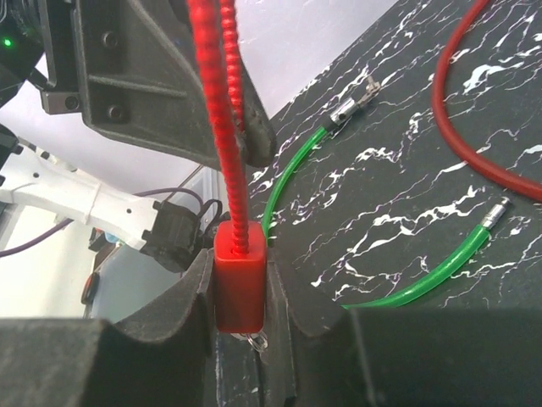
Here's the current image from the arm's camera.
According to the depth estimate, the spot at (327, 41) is 0.69 m from the camera.
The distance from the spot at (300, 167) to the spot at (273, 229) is 0.11 m.
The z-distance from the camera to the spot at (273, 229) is 0.55 m.
